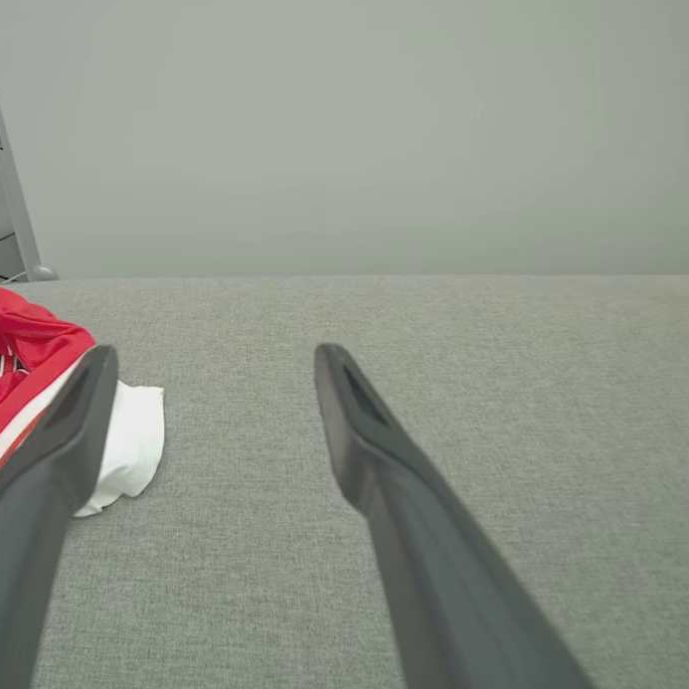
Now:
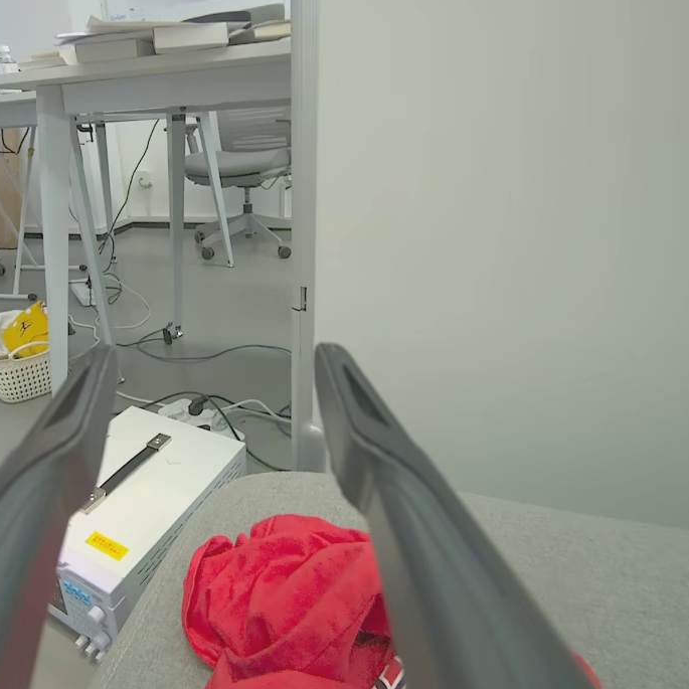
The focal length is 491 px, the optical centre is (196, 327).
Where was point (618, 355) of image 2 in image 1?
[248, 159]
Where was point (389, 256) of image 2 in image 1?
[57, 85]
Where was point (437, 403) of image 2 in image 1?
[131, 225]
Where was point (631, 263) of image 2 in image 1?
[240, 72]
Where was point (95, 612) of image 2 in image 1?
out of view
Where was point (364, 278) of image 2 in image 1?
[42, 110]
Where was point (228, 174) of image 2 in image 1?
hidden
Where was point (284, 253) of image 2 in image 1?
hidden
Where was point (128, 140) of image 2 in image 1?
out of view
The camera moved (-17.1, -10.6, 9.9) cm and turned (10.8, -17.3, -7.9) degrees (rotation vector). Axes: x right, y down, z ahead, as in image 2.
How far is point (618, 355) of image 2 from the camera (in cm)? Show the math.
Match in image 1: (248, 159)
Lens distortion: too large to triangulate
Depth by eye ≈ 50.8 cm
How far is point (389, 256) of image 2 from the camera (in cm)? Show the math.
Match in image 1: (57, 85)
Lens distortion: small
Without the rotation = (57, 85) rotated by (-10.8, 17.3, 7.9) degrees = (238, 191)
Shift in x = 238 - 389 = -151 px
Pixels from centre = 238 - 196 = 42 px
Depth = (focal length × move right - pixels from centre × move ahead) / shift = (491 × (-17.1) - 42 × 9.9) / (-151) = (-8396.1 - 415.8) / (-151) = -8811.9 / (-151) = 58.4 cm
